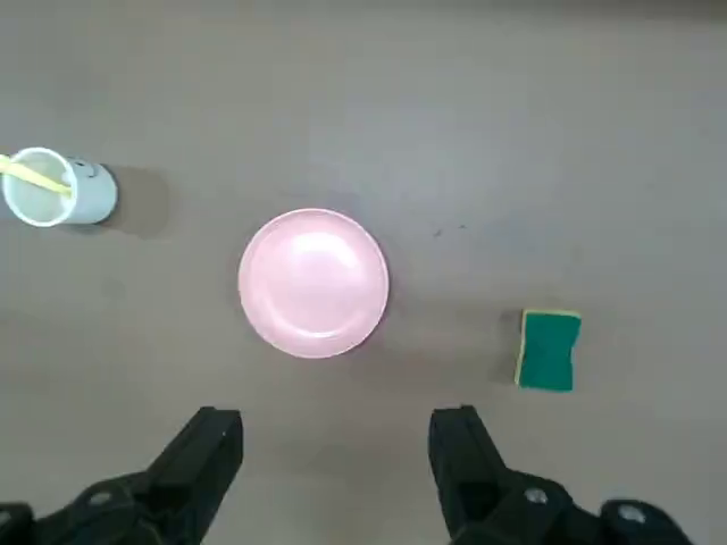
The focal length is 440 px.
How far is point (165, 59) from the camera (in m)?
0.587
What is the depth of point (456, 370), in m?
0.598
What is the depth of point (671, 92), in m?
0.536
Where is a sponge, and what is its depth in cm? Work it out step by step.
Location: (548, 349)
Opposite edges: (543, 390), (552, 310)
Size in pixels = sqrt((552 - 543)^2 + (390 - 310)^2) = 81 px
True size: about 10.4 cm
Distance = focal length * true size / size in pixels = 440 * 10.4 / 81 = 56.5 cm
